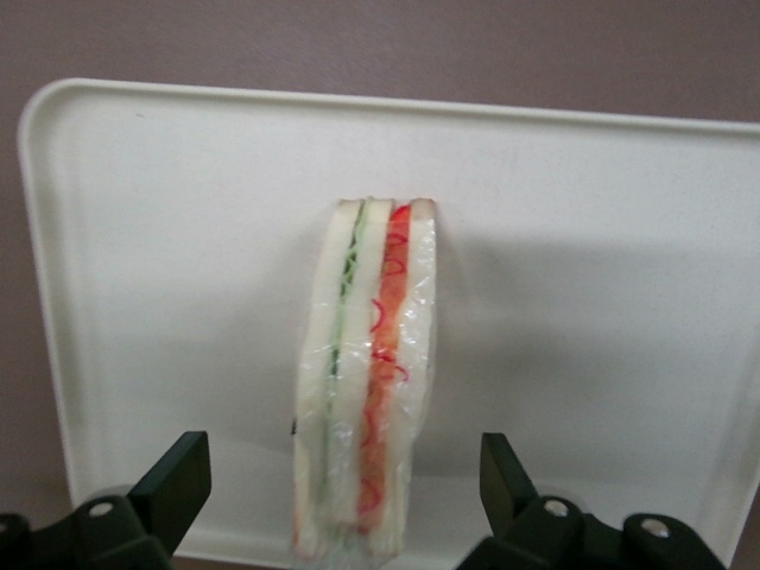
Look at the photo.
(1) gripper has to go left to reach the cream tray located at (x=178, y=238)?
Solution: Yes
(2) up or down in the cam view to aim at the sandwich located at (x=366, y=410)
Solution: Up
(3) Where does the cream tray located at (x=178, y=238) lie vertically with respect to the gripper's line of approach, according to the wrist camera? Measure in centimetres. No need to be exact.
Solution: 7 cm up
